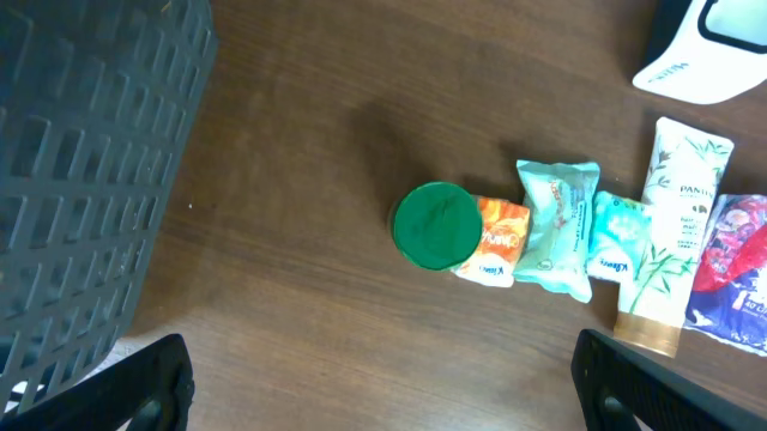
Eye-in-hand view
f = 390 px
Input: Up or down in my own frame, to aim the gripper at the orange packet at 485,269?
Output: Down
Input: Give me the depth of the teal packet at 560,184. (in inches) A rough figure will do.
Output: About 13 in
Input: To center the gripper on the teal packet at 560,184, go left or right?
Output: Right
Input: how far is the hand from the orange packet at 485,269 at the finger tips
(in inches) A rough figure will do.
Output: About 10 in
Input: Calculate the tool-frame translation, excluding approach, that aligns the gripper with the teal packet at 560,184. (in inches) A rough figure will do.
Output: Right: 6 in / down: 2 in
